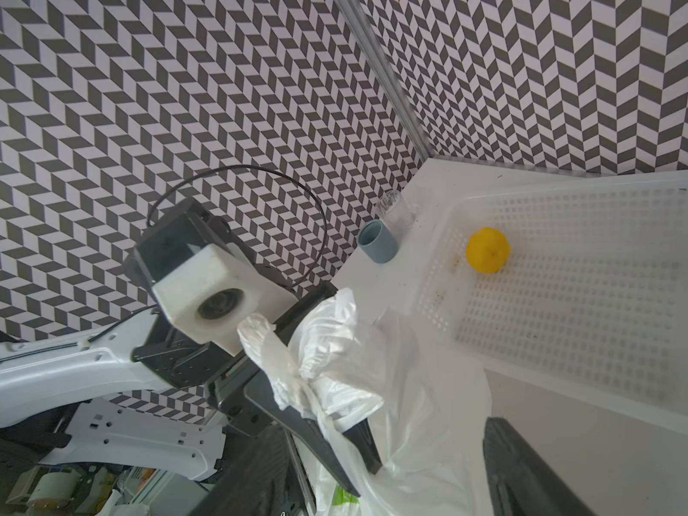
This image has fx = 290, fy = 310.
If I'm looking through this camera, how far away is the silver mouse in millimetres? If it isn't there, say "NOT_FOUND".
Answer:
NOT_FOUND
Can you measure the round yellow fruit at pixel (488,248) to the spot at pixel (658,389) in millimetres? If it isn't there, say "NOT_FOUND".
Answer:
254
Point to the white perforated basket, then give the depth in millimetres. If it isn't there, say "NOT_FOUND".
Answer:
(603,335), 353 mm
